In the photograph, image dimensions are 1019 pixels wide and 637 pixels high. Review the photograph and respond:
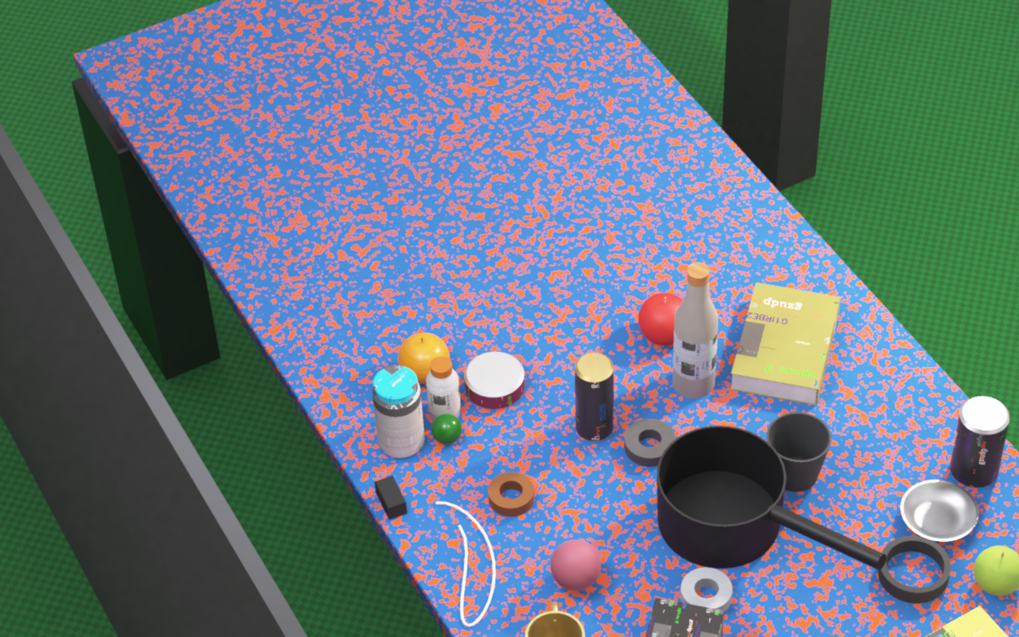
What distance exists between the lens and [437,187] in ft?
11.694

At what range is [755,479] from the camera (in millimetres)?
3147

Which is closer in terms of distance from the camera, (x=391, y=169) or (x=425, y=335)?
(x=425, y=335)

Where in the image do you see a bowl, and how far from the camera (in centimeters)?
(939, 510), 310.9 centimeters

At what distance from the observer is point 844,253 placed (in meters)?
4.401

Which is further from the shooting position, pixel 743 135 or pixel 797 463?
pixel 743 135

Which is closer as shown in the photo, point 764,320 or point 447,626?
point 447,626

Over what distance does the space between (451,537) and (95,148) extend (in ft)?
4.005

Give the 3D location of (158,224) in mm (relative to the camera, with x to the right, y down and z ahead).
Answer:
(-602, -162, 3962)

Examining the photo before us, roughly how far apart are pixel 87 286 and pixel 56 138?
199.0 centimetres

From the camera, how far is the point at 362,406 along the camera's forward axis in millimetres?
3270

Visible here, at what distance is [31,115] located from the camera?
4.737 meters

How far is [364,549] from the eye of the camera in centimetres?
396.3

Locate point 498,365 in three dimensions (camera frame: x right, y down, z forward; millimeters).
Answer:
(-15, 67, 3267)

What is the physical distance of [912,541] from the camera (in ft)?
10.016

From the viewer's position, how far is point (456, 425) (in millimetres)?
3194

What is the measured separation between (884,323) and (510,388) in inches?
22.03

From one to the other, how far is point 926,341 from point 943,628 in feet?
4.643

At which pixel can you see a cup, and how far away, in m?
(800, 447), 3.168 m
